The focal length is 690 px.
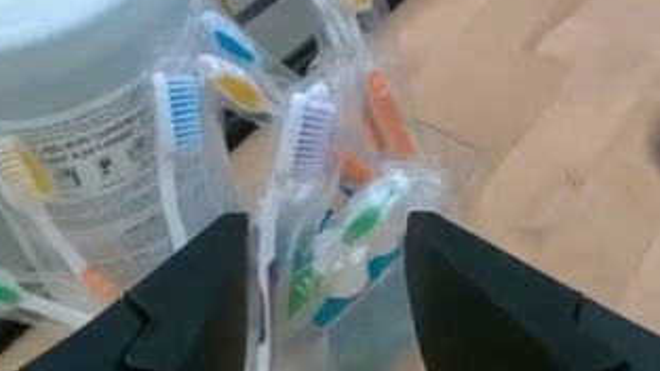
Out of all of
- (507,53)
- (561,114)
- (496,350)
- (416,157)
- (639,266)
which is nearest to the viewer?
(496,350)

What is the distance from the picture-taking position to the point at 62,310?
0.807 feet

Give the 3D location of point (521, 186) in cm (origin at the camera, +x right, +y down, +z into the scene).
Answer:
(11.4, -0.1, 42.9)

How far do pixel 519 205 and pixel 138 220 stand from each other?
0.784ft

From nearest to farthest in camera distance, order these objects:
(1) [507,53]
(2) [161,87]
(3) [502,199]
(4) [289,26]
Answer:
(2) [161,87]
(3) [502,199]
(1) [507,53]
(4) [289,26]

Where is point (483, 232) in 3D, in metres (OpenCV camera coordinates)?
(0.087, 0.026, 0.407)

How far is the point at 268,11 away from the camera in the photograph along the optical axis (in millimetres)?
2178

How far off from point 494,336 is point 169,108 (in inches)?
6.80

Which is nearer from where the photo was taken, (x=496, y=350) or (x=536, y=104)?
(x=496, y=350)

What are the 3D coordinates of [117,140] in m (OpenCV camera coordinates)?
(-0.077, -0.016, 0.241)

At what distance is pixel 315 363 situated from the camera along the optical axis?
34.4 centimetres

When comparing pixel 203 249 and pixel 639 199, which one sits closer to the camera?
pixel 203 249

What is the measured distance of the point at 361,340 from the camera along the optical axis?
0.361 meters

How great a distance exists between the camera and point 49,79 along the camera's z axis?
21.5 centimetres

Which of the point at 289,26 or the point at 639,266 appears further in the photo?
the point at 289,26

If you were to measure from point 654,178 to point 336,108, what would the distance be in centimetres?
27.1

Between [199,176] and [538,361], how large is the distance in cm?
23.3

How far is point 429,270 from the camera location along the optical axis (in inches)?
3.84

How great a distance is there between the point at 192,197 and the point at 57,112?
7.6cm

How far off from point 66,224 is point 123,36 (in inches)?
3.16

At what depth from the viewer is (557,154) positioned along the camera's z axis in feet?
1.458

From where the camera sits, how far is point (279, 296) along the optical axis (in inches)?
10.60

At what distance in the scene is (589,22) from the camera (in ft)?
1.764
